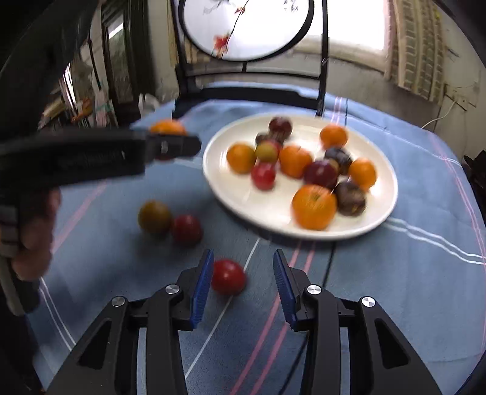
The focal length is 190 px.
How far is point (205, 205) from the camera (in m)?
0.214
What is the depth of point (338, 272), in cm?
14.8
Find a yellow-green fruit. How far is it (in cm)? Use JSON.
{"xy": [154, 216], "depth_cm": 17.5}
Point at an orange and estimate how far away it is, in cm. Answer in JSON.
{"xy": [168, 127], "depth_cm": 12.6}
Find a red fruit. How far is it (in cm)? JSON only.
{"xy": [187, 229], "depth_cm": 17.0}
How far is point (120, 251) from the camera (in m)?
0.179
